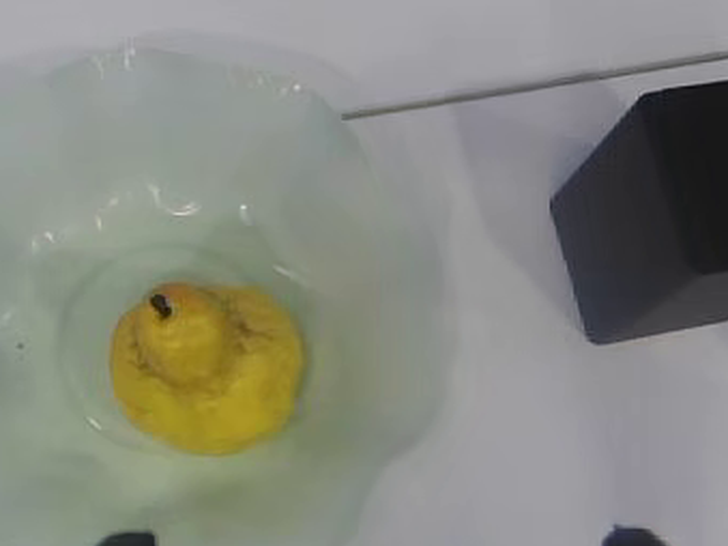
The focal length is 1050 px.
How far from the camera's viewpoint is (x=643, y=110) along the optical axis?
40.3 cm

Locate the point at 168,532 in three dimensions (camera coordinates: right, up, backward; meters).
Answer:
(-0.076, -0.101, -0.408)

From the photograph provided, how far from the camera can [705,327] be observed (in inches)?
19.36

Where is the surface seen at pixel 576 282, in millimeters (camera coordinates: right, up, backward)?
(97, -5, -481)

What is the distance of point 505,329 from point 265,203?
12.2cm

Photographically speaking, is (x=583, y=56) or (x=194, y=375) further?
(x=583, y=56)

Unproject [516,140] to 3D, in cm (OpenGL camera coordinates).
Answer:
(7.2, 6.3, -50.7)

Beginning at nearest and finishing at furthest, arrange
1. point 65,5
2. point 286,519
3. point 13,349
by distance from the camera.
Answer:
point 286,519, point 13,349, point 65,5

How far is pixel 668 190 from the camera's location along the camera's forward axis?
1.291 feet

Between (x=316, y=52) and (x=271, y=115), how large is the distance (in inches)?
2.97

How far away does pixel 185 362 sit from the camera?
1.206ft

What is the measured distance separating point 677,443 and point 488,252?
0.12 metres

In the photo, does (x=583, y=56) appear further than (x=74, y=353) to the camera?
Yes

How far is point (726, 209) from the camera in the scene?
394 millimetres

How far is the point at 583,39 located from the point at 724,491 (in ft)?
0.75

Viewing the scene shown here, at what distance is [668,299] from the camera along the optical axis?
0.41 metres

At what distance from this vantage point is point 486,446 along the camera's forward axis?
0.46 metres

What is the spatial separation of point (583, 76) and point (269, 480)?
253mm

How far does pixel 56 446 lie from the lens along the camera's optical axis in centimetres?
42.3

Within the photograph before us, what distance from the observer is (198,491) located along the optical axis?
0.43 m

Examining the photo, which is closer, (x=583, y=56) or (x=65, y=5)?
(x=65, y=5)

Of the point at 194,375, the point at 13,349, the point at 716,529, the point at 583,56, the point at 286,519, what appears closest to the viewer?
the point at 194,375

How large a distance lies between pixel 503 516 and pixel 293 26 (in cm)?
24.7
